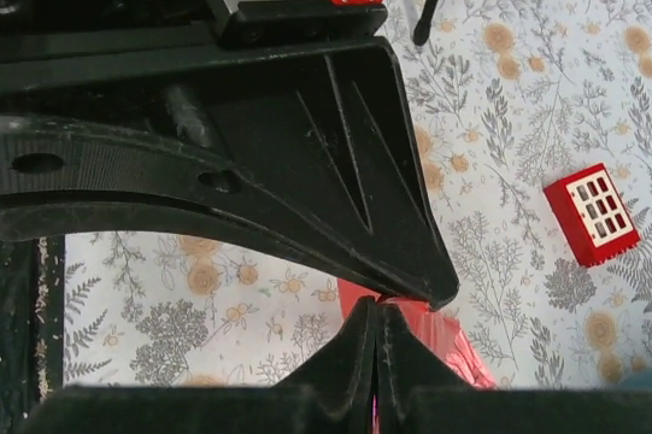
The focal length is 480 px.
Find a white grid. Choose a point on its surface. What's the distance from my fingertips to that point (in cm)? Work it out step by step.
Where the fingertips would meet: pixel (376, 306), depth ≈ 14.9 cm
White grid: pixel (599, 204), depth ≈ 50.9 cm
Forward = object depth - fingertip depth = 50.9 - 14.9 = 36.0 cm
Right of the fingertips ≈ 23.7 cm
Down from the fingertips ≈ -6.3 cm
Straight-line distance = sqrt(forward^2 + right^2 + down^2) = sqrt(36.0^2 + 23.7^2 + (-6.3)^2) = 43.6 cm
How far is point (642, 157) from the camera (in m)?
0.577
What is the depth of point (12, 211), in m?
0.100
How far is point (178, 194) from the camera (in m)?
0.108
